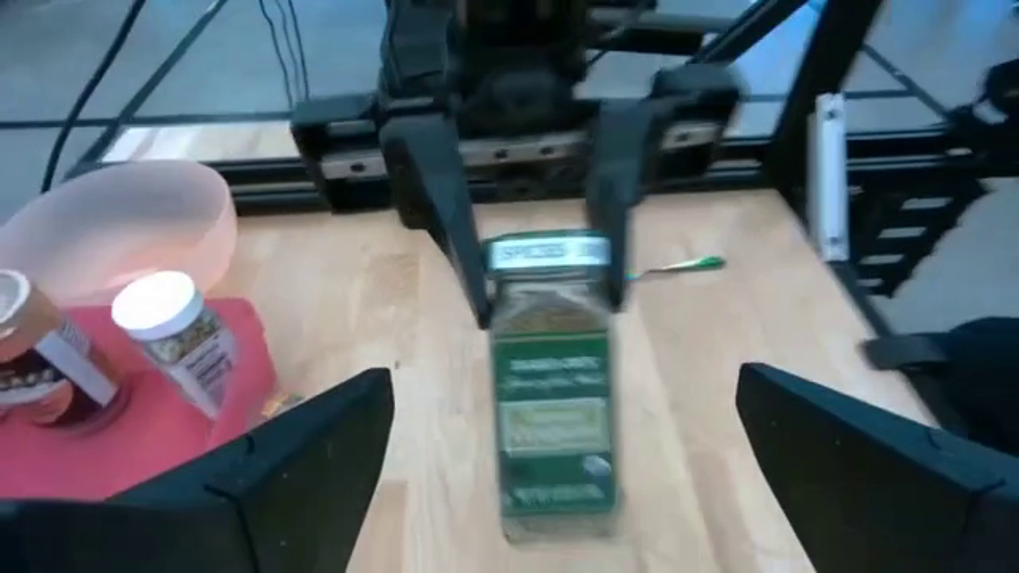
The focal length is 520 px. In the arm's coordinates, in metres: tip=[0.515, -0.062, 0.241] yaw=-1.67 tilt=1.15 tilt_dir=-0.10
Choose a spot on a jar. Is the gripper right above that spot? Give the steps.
Jar: at (551, 397)
Where the gripper would land: (546, 529)
Offset right in the image: about 0.002 m
Offset up in the image: about 0.029 m
Image right, in the arm's axes = (cos(yaw), sin(yaw)) = (cos(-1.67), sin(-1.67)) = (-0.099, -0.995)
Image up, in the arm's axes = (-sin(yaw), cos(yaw)) = (0.995, -0.099)
Move = offset right * image right + offset up * image up = 0.002 * (-0.099, -0.995) + 0.029 * (0.995, -0.099) = (0.029, -0.005) m
Goal = tip + move = (0.515, -0.062) + (0.029, -0.005) = (0.544, -0.067) m
Distance to move = sqrt(0.029^2 + (-0.005)^2) = 0.029 m
Lined up (within 0.02 m)? 0.029 >= 0.02, so no
